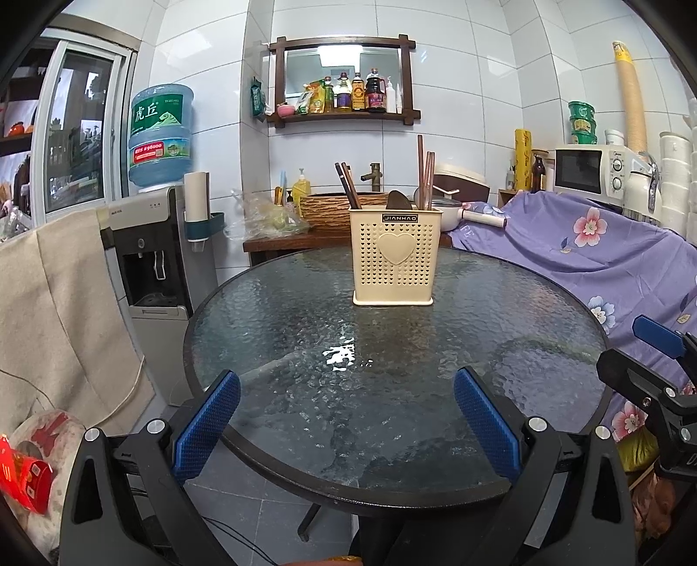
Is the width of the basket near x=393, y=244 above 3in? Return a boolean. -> True
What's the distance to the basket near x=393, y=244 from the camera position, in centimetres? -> 39.1cm.
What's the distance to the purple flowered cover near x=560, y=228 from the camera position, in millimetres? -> 797mm.
